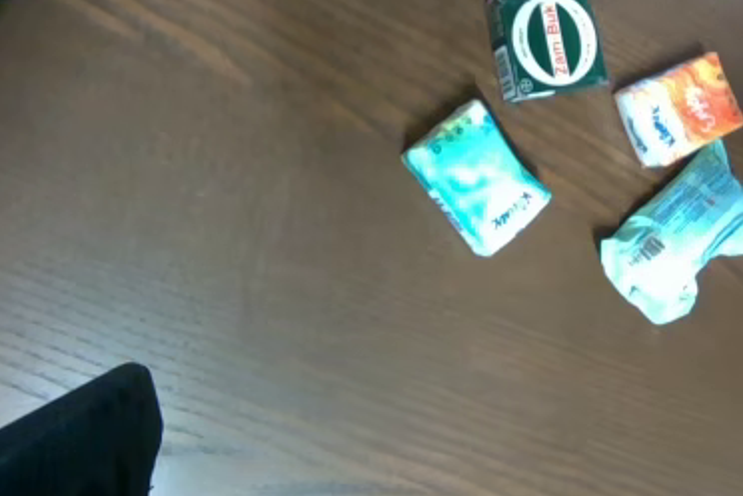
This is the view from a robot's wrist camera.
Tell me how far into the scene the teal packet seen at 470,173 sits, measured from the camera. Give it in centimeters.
36.0 cm

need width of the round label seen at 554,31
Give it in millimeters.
54 mm

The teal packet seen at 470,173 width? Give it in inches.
2.0 in

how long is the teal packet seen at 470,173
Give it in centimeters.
7.6 cm

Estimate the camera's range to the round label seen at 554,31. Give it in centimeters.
39.2 cm

